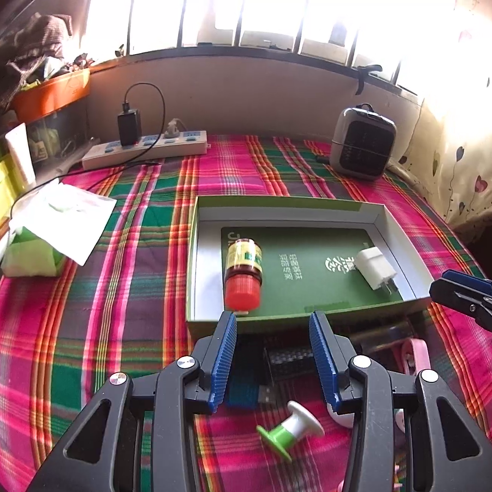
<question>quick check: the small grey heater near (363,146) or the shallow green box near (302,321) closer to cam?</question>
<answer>The nearer one is the shallow green box.</answer>
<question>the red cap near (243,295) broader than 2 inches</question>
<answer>no</answer>
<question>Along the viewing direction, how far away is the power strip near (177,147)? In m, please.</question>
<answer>Estimated at 0.364 metres.</answer>
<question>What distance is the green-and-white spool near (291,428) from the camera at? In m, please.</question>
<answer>The depth is 0.115 metres.</answer>
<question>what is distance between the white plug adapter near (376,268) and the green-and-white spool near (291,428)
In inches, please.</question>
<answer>Straight line: 6.8 inches.</answer>
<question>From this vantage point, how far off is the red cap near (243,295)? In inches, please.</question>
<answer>Roughly 6.7 inches.</answer>
